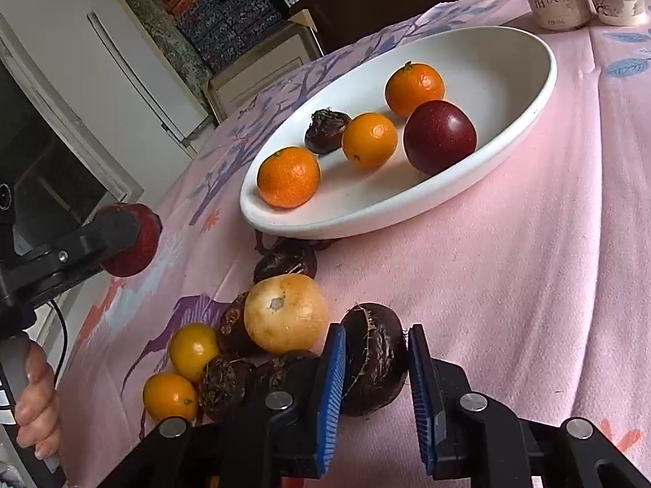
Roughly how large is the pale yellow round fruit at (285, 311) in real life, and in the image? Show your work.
Real size ≈ 3.8 cm
Endpoints: (282, 274), (289, 351)
Size in pixels = √((289 − 282)² + (351 − 274)²) = 77 px
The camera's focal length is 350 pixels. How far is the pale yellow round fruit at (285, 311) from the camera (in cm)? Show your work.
Depth = focal length × real size / size in pixels = 350 × 3.8 / 77 = 17.3 cm
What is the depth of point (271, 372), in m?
0.153
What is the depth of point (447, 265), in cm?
16.7
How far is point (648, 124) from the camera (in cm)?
14.4
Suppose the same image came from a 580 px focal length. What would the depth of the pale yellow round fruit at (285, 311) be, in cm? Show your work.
Depth = focal length × real size / size in pixels = 580 × 3.8 / 77 = 28.6 cm
